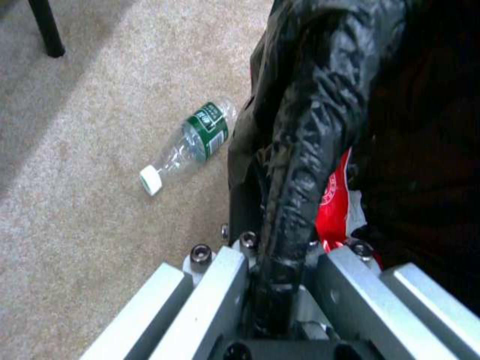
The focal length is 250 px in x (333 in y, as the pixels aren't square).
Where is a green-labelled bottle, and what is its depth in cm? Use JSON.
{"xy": [192, 142], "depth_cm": 38.6}
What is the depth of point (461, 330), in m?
0.07
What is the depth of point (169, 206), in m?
0.39
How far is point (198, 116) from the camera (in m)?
0.40
